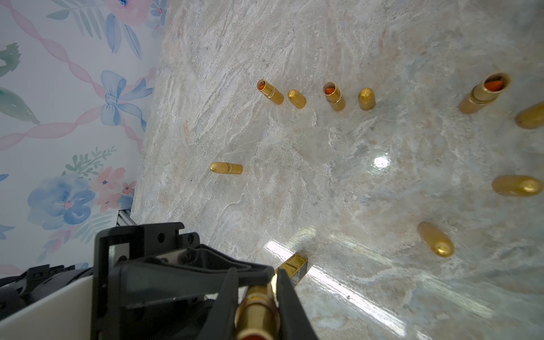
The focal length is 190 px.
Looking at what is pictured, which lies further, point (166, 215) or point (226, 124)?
point (166, 215)

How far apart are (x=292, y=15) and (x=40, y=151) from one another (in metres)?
0.640

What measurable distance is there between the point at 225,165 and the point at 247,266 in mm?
226

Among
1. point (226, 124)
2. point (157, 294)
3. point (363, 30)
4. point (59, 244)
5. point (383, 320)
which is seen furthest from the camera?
point (59, 244)

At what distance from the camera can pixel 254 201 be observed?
352mm

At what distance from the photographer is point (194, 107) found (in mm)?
457

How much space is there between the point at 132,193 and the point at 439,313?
790mm

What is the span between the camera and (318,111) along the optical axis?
11.62 inches

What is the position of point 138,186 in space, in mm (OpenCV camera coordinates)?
(-375, 48, 588)

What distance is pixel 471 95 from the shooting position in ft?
0.591

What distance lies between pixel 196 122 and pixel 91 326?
0.398 meters

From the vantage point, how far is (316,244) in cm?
28.7

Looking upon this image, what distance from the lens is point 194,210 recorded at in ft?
1.450

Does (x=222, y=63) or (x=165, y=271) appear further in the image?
(x=222, y=63)

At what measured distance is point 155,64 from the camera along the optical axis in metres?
0.614

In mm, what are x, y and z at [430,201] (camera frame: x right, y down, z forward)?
(197, 33, 219)

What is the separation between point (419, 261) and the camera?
0.223 m

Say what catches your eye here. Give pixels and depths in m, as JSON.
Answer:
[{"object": "table", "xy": [382, 44], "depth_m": 0.253}, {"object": "loose cap", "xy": [297, 99], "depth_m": 0.285}]
